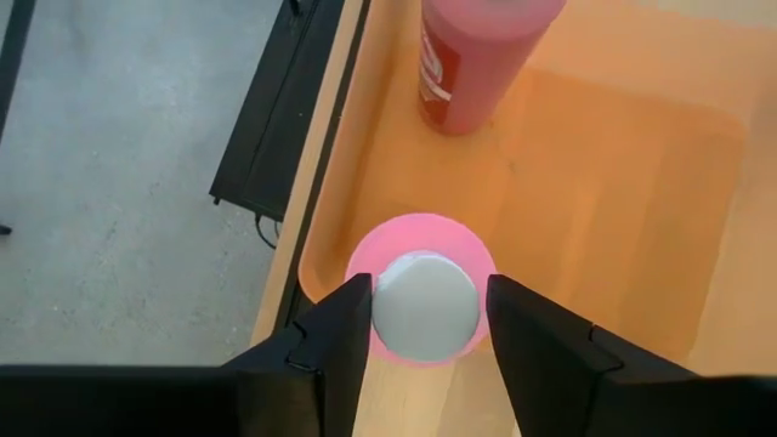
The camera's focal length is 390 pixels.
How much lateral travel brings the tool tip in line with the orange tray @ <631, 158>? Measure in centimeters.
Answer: right by 14.5
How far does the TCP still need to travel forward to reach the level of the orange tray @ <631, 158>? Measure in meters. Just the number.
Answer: 0.156
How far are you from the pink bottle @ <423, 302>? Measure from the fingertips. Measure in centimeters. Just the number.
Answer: 1.4
